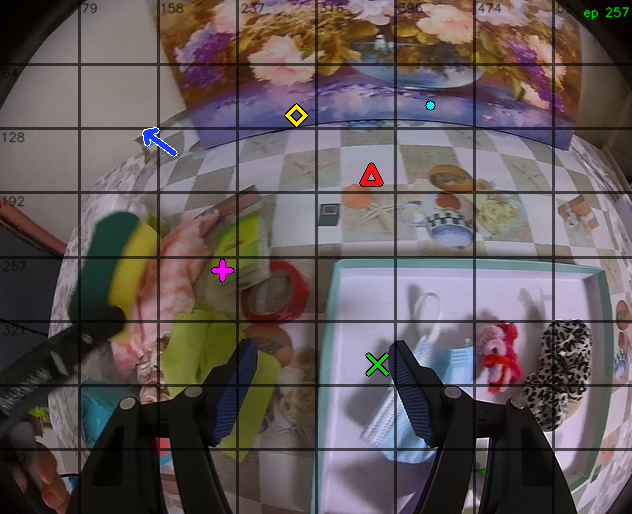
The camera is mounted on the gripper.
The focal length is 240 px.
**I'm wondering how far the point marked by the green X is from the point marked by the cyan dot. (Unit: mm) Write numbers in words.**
Three hundred millimetres

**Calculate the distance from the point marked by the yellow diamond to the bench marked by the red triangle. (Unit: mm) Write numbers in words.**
One hundred thirty-seven millimetres

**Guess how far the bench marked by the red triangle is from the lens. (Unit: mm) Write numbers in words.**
Two hundred twenty-eight millimetres

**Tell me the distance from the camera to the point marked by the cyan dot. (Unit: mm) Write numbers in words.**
Two hundred twenty-three millimetres

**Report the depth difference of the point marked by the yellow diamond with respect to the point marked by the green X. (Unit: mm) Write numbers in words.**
Ninety millimetres

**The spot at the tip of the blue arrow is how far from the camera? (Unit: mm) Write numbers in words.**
Two hundred ninety-nine millimetres

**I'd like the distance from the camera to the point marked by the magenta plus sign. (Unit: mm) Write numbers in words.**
One hundred eighty-two millimetres

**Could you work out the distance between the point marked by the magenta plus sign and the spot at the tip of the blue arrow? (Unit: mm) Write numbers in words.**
Three hundred seventy-seven millimetres

